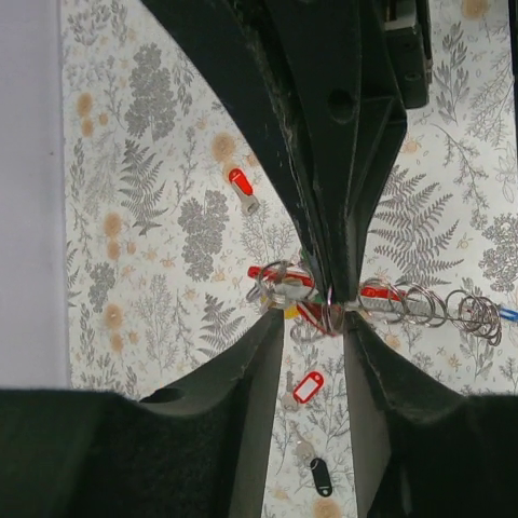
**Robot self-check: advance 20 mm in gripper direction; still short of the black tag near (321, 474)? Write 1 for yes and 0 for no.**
1

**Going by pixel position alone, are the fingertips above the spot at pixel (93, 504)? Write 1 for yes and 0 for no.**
1.

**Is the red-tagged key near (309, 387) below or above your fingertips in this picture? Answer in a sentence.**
The red-tagged key near (309, 387) appears below the fingertips in the picture.

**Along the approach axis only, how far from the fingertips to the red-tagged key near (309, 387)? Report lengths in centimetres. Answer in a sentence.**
For the fingertips to be even with the red-tagged key near (309, 387), the arm must advance 13.5 cm.

